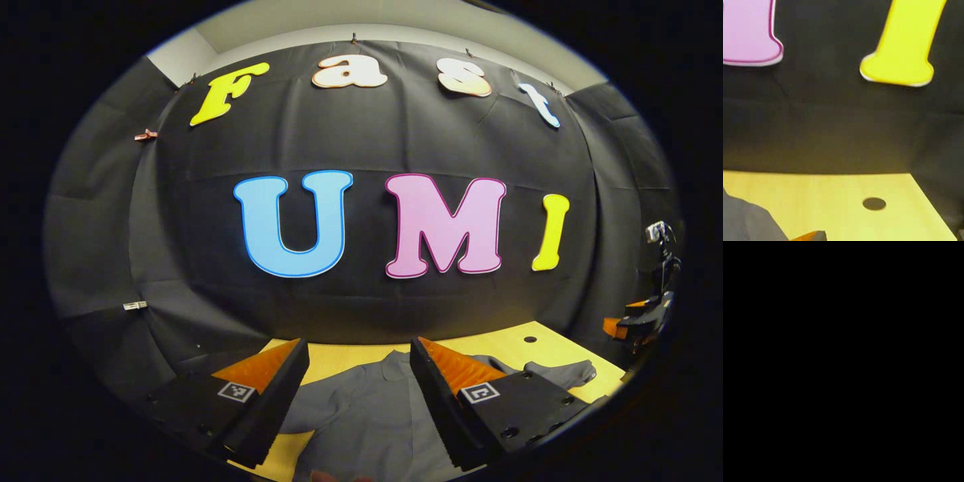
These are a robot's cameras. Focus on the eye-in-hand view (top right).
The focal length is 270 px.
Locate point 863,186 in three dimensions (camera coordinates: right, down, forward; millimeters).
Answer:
(44, 180, 605)

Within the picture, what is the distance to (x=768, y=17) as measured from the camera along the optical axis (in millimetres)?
431

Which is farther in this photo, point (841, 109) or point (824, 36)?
point (841, 109)

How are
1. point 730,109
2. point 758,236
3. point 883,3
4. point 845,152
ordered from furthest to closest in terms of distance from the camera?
point 845,152, point 730,109, point 883,3, point 758,236

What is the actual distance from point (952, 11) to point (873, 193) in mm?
493

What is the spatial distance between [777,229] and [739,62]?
353 mm

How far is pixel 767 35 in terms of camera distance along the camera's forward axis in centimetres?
44.7

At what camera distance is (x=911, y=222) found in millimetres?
472

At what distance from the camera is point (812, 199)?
54.7cm

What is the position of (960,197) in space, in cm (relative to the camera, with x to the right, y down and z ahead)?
(33.6, 25.9, 68.1)

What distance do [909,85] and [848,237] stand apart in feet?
1.215

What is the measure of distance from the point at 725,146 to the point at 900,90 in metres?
0.425

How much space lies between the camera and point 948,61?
0.527 meters

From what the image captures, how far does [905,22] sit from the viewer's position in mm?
472

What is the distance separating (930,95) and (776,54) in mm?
347

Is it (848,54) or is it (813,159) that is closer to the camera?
(848,54)

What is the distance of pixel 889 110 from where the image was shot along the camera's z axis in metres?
0.569

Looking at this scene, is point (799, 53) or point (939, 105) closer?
point (799, 53)

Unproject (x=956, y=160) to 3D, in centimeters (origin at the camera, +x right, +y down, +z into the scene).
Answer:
(29.9, 12.4, 64.5)

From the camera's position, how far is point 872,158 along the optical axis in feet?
2.091

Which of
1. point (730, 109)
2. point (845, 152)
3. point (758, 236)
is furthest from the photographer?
point (845, 152)

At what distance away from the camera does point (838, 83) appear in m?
0.521

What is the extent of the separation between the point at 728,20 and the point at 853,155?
441 millimetres
